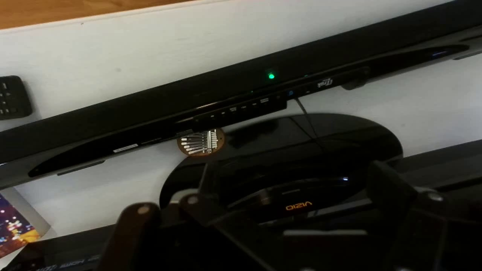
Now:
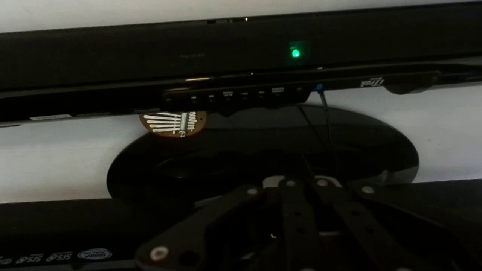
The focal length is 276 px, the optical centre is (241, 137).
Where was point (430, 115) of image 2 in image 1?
[395, 105]
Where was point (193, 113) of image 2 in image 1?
[214, 135]
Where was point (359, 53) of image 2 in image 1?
[312, 67]
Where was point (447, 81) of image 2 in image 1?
[377, 71]
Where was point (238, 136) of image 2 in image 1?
[251, 149]
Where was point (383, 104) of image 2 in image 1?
[354, 103]
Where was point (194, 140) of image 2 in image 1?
[220, 157]
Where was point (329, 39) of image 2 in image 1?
[291, 63]
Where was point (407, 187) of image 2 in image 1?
[394, 164]
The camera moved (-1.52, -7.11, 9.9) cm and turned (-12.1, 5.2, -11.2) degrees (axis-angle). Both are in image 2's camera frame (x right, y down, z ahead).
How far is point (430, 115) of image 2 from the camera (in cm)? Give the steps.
In image 1: (395, 105)
Lens distortion: small
With the camera's turn undone = (395, 105) rotated by (12.1, -5.2, 11.2) degrees = (377, 75)
Shift in x = 377 - 430 = -53 px
Pixels from centre = 377 - 241 = 136 px
Depth = (focal length × move right - pixels from centre × move ahead) / shift = (276 × (-1.52) - 136 × 9.9) / (-53) = (-419.52 - 1346.4) / (-53) = -1765.92 / (-53) = 33.3 cm
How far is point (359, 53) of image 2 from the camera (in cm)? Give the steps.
In image 1: (312, 67)
Lens distortion: small
With the camera's turn undone = (312, 67) rotated by (12.1, -5.2, 11.2) degrees = (309, 17)
Shift in x = 309 - 359 = -50 px
Pixels from centre = 309 - 241 = 68 px
Depth = (focal length × move right - pixels from centre × move ahead) / shift = (276 × (-1.52) - 68 × 9.9) / (-50) = (-419.52 - 673.2) / (-50) = -1092.72 / (-50) = 21.9 cm
